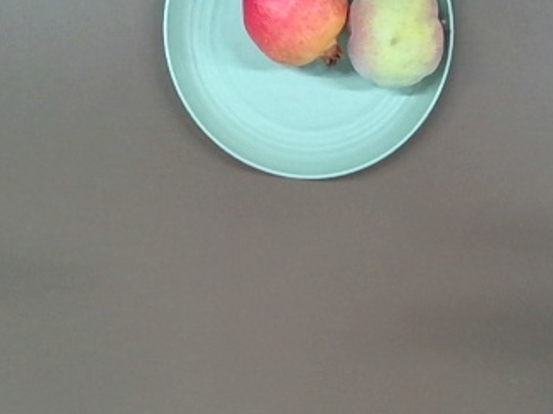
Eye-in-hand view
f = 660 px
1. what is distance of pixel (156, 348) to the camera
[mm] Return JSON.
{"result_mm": 607}
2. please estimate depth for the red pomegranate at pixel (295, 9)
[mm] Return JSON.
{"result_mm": 450}
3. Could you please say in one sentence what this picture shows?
It shows two pieces of fruit, a red pomegranate and what looks like a flat peach, on a pale green plate set on a plain grey-brown surface.
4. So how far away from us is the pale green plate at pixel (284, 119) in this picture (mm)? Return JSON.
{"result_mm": 546}
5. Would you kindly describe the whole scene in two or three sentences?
A round, pale green plate sits at the top of the view and is partly cut off by the edge of the picture. On it are a red pomegranate and, to its right, a yellowish-green and pink fruit that looks like a flat peach. The rest of the view is a bare, grey-brown surface.
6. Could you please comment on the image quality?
The image is a little soft and low in resolution, but the main objects are easy to make out.
